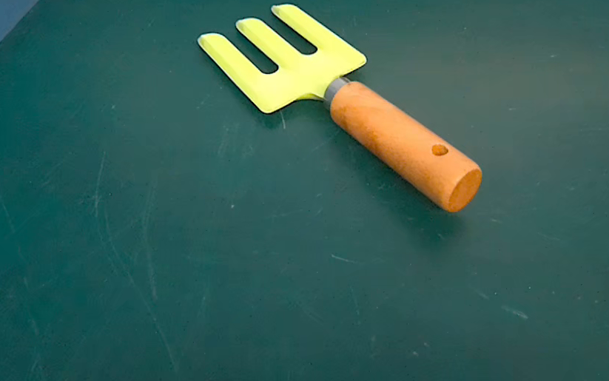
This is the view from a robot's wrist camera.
Estimate the camera's range to the surface at x=516, y=138.
=> 239 millimeters.
What distance is the surface at x=470, y=141 from the camera at?
=> 240 millimeters.
Find the depth of the surface at x=418, y=20.
=> 303 millimeters.
Guess how far the surface at x=433, y=321 is from the lens.
=> 189 millimeters.
What is the depth value of the surface at x=419, y=291?
=> 197 millimeters.
Work out how far the surface at x=100, y=358 is from the camera's viewpoint.
=> 194 millimeters.
If I drew a straight line from the surface at x=418, y=20 to the surface at x=419, y=291, how long would it be?
=> 176 millimeters.
The surface at x=277, y=309 is how far from the camera?
=> 198 millimeters.
